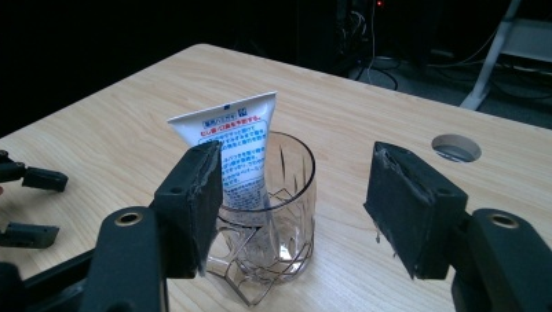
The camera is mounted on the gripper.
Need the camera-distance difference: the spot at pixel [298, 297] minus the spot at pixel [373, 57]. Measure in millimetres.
-1650 mm
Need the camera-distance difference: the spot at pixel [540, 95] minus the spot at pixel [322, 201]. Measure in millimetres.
1185 mm
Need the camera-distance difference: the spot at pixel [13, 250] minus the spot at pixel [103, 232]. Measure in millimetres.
231 mm
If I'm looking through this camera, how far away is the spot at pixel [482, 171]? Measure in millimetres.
310 mm
